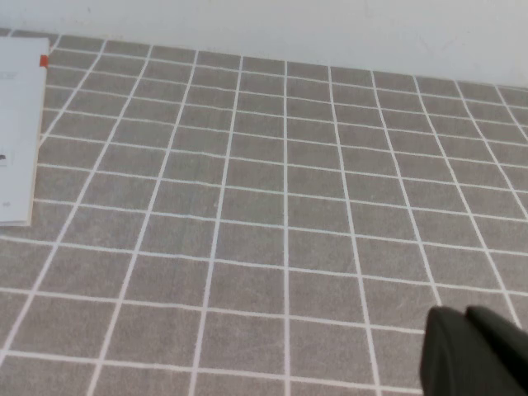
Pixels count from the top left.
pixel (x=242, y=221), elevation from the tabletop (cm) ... 0.0
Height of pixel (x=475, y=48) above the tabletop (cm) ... 3.9
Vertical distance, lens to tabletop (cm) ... 23.5
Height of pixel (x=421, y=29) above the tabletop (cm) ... 5.2
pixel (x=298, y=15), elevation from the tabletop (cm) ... 5.1
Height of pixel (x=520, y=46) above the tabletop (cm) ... 4.8
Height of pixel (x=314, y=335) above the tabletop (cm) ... 0.0
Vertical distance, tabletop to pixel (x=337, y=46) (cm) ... 2.3
